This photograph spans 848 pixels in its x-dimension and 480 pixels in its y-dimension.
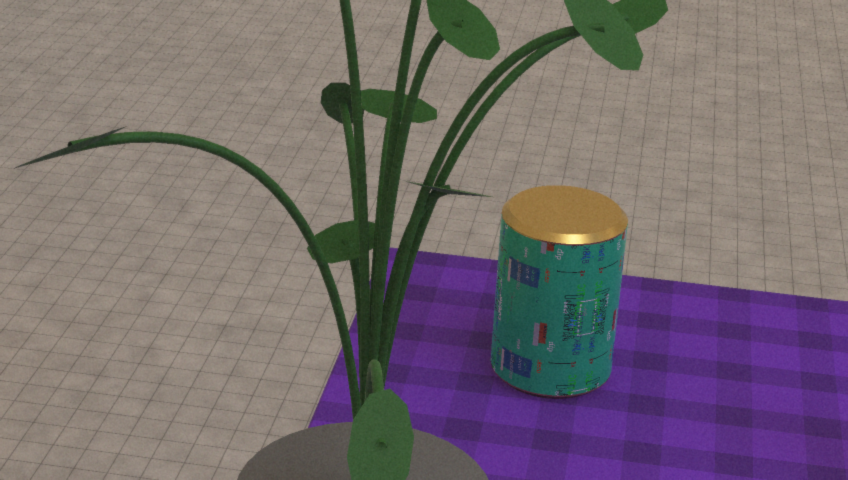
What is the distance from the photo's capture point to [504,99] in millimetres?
3734

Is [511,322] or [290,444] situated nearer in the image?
[290,444]

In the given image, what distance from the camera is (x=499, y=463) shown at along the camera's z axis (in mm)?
933

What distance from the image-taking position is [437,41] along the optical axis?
62.7cm

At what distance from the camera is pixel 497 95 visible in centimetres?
66.9

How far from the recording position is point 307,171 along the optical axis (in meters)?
3.342

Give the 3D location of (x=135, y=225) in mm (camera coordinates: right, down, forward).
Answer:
(-535, -27, 3093)

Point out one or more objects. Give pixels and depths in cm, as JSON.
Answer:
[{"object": "can", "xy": [557, 290], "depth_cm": 95.8}]

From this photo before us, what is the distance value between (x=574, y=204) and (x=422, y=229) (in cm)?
31.6

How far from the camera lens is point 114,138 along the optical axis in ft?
1.865

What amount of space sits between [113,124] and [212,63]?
413mm

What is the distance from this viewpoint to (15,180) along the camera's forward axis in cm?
324.2

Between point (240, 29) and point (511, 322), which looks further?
point (240, 29)

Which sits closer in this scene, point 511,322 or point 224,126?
point 511,322

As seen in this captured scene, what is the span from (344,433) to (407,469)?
0.232 meters

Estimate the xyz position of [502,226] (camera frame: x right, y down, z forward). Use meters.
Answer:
(0.046, -0.008, 0.973)

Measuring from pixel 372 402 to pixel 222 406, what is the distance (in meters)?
2.043

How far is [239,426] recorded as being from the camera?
2.511 m
